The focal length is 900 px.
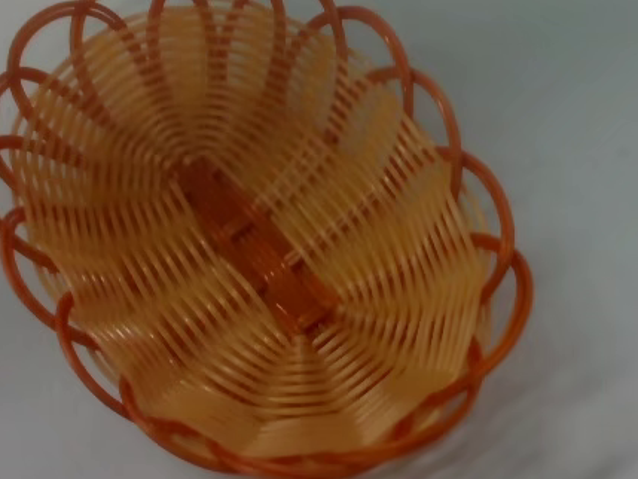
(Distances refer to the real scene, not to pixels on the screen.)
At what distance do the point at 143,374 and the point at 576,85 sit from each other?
16.8cm

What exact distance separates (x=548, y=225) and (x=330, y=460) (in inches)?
4.28

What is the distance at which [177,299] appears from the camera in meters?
0.263

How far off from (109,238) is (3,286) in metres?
0.041

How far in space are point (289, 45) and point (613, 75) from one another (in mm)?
107

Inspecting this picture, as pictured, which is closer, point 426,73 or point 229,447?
point 229,447

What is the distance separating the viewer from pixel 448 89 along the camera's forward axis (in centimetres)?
30.2

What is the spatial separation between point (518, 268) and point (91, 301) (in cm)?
11.4

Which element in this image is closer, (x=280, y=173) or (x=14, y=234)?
(x=14, y=234)

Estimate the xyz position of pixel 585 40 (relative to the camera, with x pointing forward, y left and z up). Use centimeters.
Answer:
(30.7, -9.0, 6.7)

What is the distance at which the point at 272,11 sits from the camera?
28.2 centimetres

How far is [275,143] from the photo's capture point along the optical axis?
285 millimetres

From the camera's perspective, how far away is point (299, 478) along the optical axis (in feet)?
0.663

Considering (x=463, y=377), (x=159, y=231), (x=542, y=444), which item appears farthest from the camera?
(x=159, y=231)

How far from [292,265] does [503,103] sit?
0.092 m

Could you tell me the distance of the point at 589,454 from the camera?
238mm

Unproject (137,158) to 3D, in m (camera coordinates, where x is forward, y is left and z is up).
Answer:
(0.286, 0.058, 0.026)

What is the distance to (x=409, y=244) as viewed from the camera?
25.2 centimetres

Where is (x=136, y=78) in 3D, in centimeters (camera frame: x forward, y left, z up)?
(29.0, 5.9, 5.2)

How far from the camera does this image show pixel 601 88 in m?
0.296

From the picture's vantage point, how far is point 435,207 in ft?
0.814

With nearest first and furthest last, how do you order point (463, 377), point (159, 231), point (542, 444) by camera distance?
point (463, 377)
point (542, 444)
point (159, 231)

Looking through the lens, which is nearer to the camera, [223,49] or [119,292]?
[119,292]
